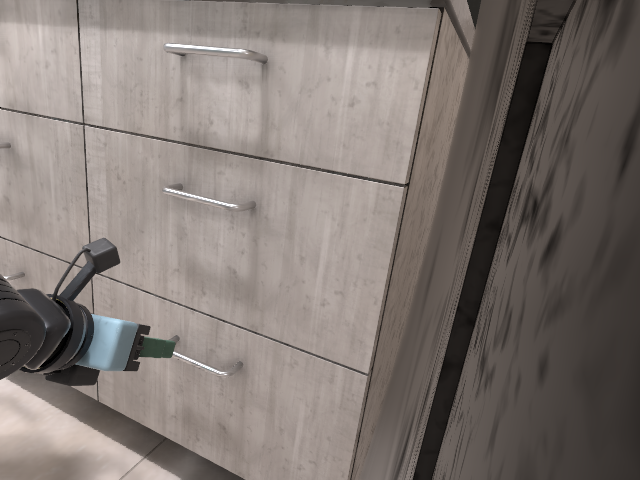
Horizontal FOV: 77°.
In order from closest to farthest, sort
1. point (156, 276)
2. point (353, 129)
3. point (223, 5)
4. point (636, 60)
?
point (636, 60)
point (353, 129)
point (223, 5)
point (156, 276)

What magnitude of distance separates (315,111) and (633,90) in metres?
0.42

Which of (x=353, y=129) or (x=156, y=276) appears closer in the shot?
(x=353, y=129)

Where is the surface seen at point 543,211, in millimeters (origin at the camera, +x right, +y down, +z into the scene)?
(67, -9, 120)

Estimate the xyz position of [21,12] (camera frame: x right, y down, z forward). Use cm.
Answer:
(-45.3, -34.5, 60.9)

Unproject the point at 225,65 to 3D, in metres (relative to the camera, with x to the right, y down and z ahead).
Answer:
(-0.115, -0.212, 0.488)

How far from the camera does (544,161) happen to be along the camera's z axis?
0.495 ft

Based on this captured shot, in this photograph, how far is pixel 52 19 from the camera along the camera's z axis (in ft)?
1.92

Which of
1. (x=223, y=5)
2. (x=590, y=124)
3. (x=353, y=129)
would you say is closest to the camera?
(x=590, y=124)

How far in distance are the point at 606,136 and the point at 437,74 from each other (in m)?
0.42

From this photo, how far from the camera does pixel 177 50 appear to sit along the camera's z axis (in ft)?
1.53

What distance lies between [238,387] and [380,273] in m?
0.30

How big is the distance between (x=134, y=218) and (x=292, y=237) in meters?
0.27

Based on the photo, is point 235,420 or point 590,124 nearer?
point 590,124

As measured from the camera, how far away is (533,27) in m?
0.25

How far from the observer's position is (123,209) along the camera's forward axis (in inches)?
24.32

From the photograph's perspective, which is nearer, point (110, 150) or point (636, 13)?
point (636, 13)

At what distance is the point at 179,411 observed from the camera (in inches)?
26.60

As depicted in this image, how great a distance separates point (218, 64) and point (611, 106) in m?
0.49

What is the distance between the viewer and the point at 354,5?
1.435ft

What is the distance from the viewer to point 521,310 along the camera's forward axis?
0.11 m

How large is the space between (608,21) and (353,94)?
355 millimetres

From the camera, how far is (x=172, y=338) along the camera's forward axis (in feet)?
2.05
